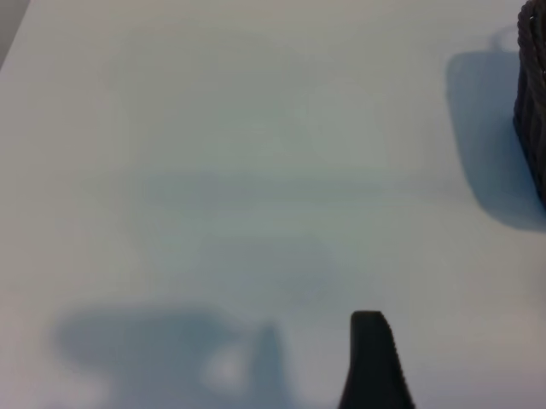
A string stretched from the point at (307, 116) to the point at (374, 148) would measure 2.3 in.
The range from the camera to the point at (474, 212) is 12.2 in.
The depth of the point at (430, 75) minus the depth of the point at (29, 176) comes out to 2.6 in.
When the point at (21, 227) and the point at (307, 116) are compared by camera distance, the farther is the point at (307, 116).
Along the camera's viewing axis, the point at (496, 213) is 12.2 in out.
